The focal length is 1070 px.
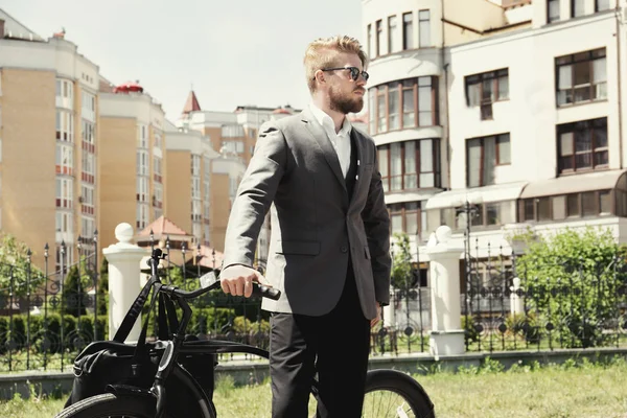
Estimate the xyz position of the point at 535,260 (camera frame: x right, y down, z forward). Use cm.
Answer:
(351, 82, 1684)

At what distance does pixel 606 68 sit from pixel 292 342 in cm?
3898

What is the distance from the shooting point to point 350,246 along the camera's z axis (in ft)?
13.5

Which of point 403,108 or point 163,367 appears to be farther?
point 403,108

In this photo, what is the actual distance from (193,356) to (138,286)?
7.63 metres

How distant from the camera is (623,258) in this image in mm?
15898

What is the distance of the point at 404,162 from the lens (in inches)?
1845

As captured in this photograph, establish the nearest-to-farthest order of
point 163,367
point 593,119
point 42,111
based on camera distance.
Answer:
1. point 163,367
2. point 593,119
3. point 42,111

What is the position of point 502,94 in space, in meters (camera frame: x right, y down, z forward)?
(7.90, -4.79, 44.69)

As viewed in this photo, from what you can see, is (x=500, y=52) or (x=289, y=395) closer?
(x=289, y=395)

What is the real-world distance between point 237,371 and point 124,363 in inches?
322

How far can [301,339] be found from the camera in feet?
13.1

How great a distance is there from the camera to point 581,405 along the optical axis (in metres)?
8.90

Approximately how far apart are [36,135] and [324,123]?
59167 mm

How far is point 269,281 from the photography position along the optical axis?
13.0ft

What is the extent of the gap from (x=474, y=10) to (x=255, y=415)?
4272 cm

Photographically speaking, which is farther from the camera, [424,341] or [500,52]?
[500,52]

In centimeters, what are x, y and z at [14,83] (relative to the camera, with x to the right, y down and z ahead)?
(-1678, -706, 5981)

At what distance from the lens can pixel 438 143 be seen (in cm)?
4669

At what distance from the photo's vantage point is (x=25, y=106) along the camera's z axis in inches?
2377

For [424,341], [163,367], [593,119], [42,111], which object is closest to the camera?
[163,367]

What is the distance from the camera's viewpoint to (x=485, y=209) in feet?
144

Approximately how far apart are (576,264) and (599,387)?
4.66 meters
